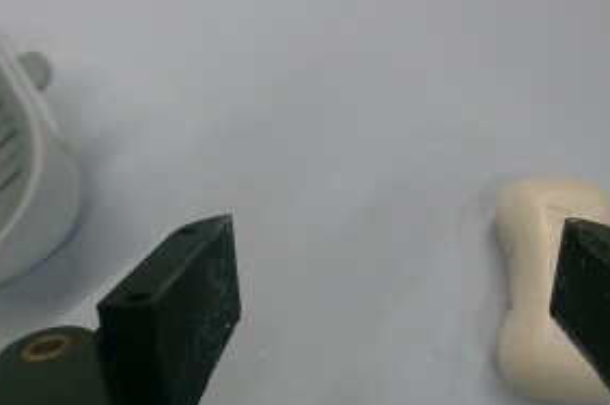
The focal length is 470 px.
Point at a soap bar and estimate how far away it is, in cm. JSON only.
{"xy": [535, 281], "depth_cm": 18.2}
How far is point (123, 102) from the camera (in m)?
0.239
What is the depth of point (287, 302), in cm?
20.5
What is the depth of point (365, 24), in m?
0.258
